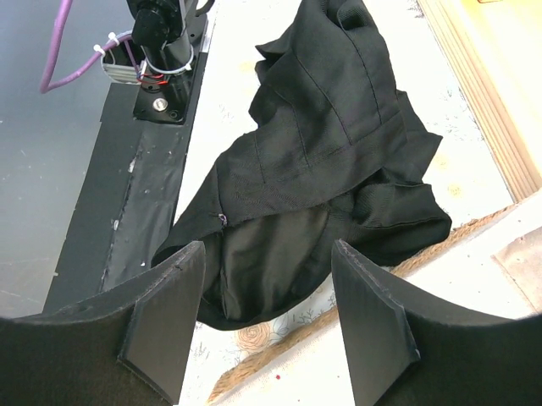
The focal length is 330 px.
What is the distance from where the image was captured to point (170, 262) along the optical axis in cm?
11.4

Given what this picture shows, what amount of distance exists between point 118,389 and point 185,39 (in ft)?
1.444

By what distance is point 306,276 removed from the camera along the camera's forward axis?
0.328 meters

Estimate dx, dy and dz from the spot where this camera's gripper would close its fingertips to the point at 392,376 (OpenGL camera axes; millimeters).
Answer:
(29, -20, 73)

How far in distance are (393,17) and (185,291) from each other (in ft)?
1.881

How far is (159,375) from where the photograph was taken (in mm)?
90

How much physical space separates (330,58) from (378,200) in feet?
0.475

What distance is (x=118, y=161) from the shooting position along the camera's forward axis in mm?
425

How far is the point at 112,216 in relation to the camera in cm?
40.0

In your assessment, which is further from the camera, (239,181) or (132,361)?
(239,181)

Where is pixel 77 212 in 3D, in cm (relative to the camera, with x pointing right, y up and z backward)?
(-23.5, -0.7, -40.0)

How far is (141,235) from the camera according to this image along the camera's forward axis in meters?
0.395

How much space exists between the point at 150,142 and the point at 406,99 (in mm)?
351

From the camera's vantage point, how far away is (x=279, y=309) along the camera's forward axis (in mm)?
327

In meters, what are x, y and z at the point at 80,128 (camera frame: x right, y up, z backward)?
(-0.255, 0.105, -0.440)

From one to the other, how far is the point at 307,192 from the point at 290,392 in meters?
0.153

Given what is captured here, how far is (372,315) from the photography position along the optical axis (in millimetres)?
91

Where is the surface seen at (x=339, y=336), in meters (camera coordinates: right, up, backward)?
(0.040, -0.076, -0.195)

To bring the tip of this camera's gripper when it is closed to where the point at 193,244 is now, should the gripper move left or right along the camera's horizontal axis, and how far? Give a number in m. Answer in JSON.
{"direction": "left", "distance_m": 0.031}

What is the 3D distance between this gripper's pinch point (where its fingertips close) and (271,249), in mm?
173

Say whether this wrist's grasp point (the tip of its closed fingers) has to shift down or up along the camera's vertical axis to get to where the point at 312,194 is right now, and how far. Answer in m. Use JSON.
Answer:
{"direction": "up", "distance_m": 0.029}

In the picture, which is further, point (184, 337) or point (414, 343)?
point (184, 337)

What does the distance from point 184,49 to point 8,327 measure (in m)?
0.455

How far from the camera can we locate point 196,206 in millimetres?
302

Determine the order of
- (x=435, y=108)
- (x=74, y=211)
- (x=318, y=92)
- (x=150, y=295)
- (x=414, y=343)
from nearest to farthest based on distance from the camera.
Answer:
(x=414, y=343) → (x=150, y=295) → (x=318, y=92) → (x=74, y=211) → (x=435, y=108)

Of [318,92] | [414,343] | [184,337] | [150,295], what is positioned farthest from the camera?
[318,92]

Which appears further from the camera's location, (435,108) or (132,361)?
(435,108)
